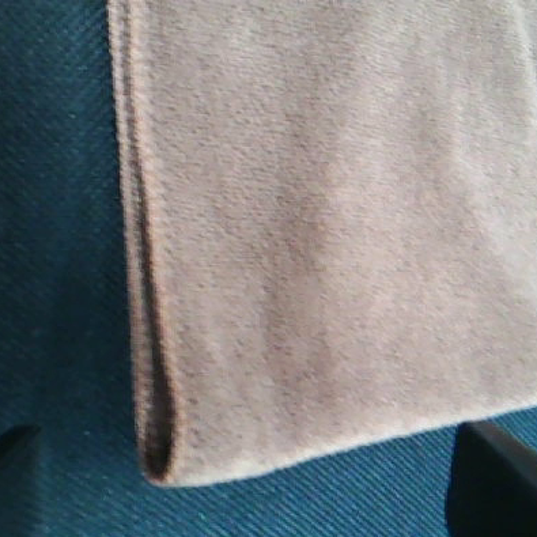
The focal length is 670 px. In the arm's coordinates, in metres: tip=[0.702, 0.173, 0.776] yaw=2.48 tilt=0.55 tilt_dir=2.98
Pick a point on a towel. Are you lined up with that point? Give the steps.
Towel: at (389, 231)
Where the gripper would land: (160, 411)
Offset right in the image ≈ 0.071 m
Offset up in the image ≈ 0.042 m
Image right, in the arm's axes = (cos(yaw), sin(yaw)) = (cos(2.48), sin(2.48)) = (-0.789, 0.614)
Image up, in the arm's axes = (-sin(yaw), cos(yaw)) = (-0.614, -0.789)
Move = offset right × image right + offset up × image up = 0.071 × (-0.789, 0.614) + 0.042 × (-0.614, -0.789) = (-0.082, 0.010) m
Goal = tip + move = (0.702, 0.173) + (-0.082, 0.010) = (0.620, 0.183) m
Distance to move = √((-0.082)² + 0.010²) = 0.083 m
Lined up (within 0.02 m)? 0.083 ≥ 0.02, so no
